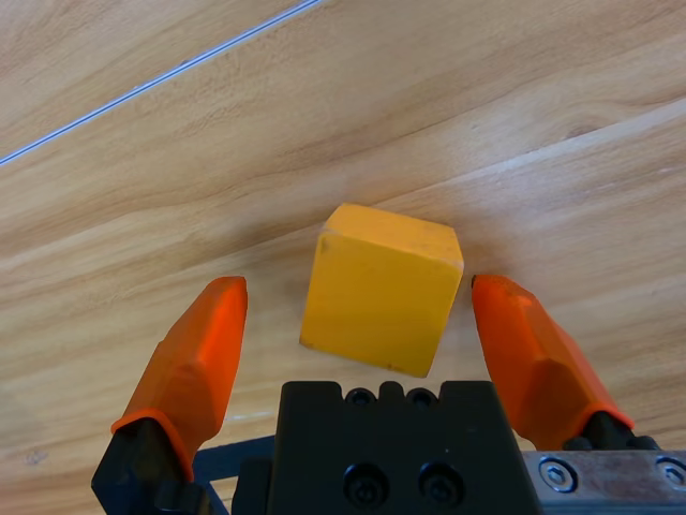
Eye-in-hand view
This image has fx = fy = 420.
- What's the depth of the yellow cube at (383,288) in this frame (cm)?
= 12
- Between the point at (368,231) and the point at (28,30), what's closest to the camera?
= point at (368,231)
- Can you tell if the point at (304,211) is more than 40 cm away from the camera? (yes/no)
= no
